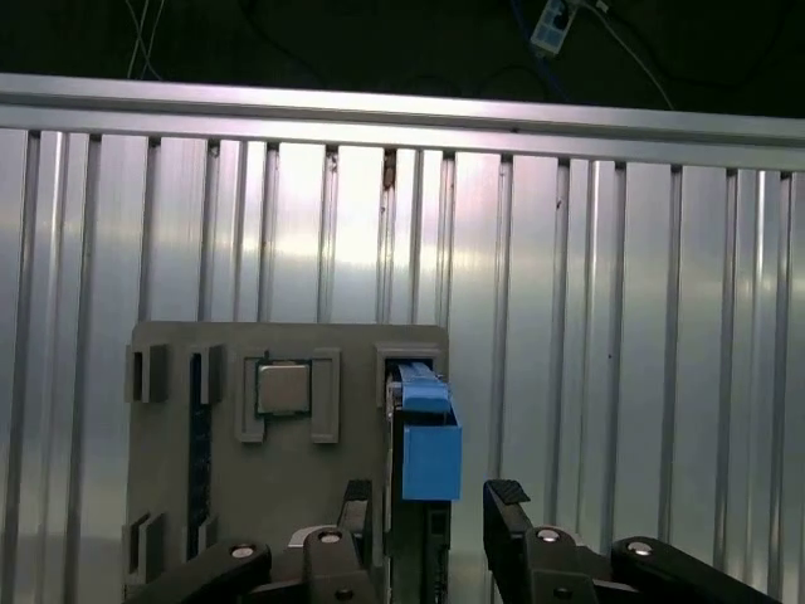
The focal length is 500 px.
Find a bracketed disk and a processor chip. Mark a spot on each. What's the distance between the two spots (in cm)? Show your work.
Bracketed disk: pixel (420, 439), depth ~ 17.6 cm
Processor chip: pixel (282, 386), depth ~ 31.7 cm
Offset in the image plane ~ 8.2 cm
Depth offset = 31.7 - 17.6 = 14.1 cm
Total distance = sqrt(offset in the image plane**2 + depth offset**2) = sqrt(8.2**2 + 14.1**2) = 16.3 cm
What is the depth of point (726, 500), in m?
0.343
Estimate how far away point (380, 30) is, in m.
1.170
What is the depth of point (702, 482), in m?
0.342
